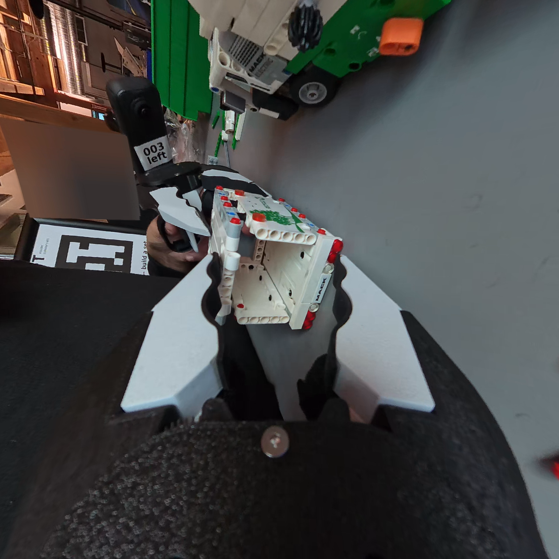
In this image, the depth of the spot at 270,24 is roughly 4.0 in.
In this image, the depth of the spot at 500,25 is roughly 3.2 in.
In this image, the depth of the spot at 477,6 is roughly 3.4 in.
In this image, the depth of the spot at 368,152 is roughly 5.2 in.
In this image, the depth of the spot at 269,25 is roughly 4.0 in.
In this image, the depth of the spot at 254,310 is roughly 6.7 in.
